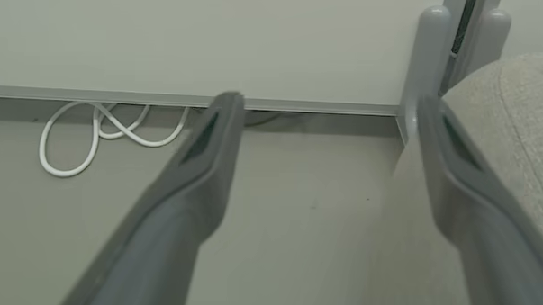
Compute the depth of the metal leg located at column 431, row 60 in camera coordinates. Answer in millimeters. 565 millimeters
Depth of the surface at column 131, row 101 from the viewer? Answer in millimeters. 652 millimeters
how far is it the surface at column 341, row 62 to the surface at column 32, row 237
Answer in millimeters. 432 millimeters
